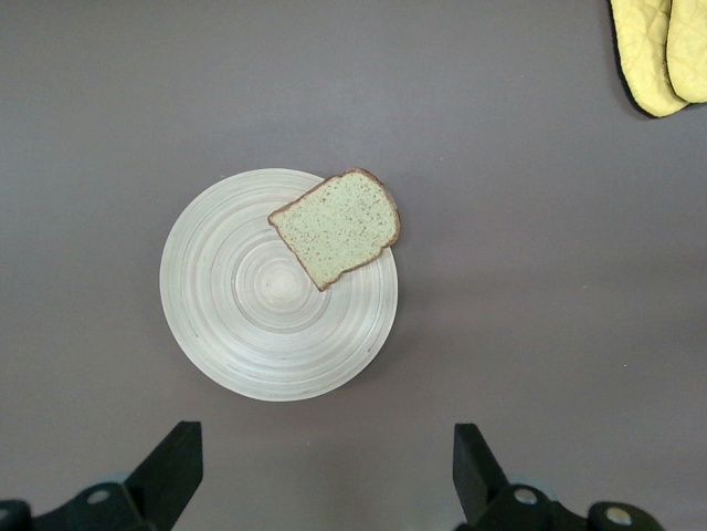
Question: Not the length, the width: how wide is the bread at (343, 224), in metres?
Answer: 0.140 metres

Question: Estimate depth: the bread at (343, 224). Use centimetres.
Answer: 50.7 centimetres

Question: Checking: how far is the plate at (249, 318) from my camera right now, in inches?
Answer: 22.6 inches

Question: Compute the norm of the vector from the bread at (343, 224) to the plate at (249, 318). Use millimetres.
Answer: 187 millimetres

